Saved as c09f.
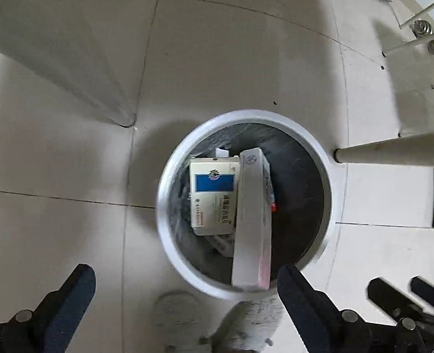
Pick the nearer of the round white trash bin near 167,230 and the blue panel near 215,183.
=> the round white trash bin
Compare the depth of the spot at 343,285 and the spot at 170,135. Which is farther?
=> the spot at 343,285
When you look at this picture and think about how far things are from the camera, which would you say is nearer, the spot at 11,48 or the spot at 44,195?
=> the spot at 11,48
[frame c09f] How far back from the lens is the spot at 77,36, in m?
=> 0.161m
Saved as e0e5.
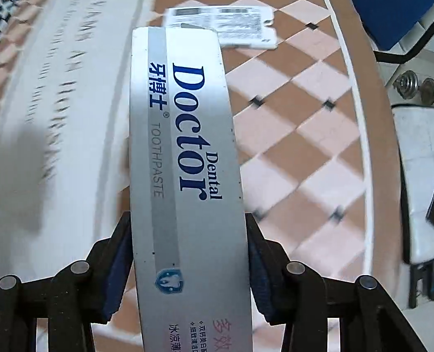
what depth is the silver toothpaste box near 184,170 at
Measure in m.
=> 0.103m
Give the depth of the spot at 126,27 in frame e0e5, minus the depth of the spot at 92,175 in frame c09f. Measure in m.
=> -0.203m
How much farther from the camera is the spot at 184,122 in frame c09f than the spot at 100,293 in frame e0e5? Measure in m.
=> 0.464m
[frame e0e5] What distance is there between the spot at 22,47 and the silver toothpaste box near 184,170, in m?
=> 0.439m
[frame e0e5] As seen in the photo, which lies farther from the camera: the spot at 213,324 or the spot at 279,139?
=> the spot at 279,139
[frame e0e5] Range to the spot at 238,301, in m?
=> 0.099m
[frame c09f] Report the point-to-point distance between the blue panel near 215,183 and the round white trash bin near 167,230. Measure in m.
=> 0.102m
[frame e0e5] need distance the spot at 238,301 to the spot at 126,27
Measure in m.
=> 0.335m
